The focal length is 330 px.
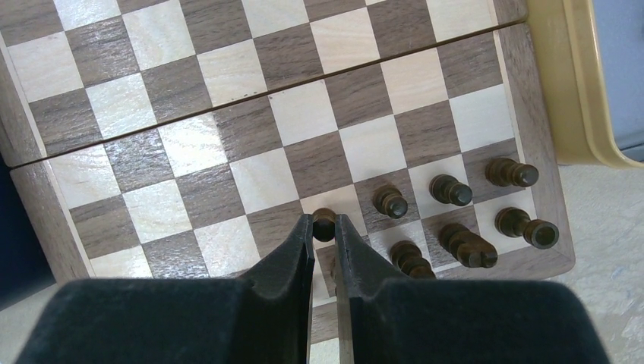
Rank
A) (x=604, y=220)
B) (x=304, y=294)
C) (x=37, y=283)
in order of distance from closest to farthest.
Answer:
(x=304, y=294)
(x=37, y=283)
(x=604, y=220)

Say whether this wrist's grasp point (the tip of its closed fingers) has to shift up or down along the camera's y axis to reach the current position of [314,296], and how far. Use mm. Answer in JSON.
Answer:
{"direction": "down", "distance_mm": 47}

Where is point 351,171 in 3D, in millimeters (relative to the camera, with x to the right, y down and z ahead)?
(13, -9, 179)

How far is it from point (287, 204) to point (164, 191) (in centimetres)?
6.7

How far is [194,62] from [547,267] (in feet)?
0.746

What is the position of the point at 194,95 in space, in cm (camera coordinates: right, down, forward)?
(-7.0, -4.8, 17.3)

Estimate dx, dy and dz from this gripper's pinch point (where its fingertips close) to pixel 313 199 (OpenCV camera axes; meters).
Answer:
(-0.007, -0.009, 0.031)

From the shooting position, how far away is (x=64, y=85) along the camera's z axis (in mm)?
170

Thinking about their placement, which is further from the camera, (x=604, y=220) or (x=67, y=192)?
(x=604, y=220)

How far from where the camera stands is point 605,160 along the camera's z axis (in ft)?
0.517

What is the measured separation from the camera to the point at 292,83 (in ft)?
0.567

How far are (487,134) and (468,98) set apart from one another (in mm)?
23

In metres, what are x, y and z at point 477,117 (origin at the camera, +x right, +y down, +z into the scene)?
(0.081, -0.038, 0.177)

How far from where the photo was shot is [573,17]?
14.9 centimetres

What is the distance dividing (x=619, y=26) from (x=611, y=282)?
162 mm

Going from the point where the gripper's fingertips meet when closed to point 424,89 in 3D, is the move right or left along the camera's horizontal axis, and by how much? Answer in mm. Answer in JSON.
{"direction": "right", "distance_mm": 53}

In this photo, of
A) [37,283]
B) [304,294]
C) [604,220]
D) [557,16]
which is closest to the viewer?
[304,294]

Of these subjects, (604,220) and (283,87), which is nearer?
(283,87)

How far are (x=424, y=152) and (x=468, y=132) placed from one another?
1.03 inches

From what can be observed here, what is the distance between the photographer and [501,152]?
180mm

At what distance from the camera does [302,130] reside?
176 mm

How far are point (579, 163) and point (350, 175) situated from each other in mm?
126

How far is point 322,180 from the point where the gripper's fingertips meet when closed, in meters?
0.035

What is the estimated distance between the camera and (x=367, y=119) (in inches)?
6.93

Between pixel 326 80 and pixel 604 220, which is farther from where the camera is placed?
pixel 604 220

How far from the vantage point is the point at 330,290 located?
18.8 centimetres

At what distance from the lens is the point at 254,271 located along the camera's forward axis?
0.277 feet
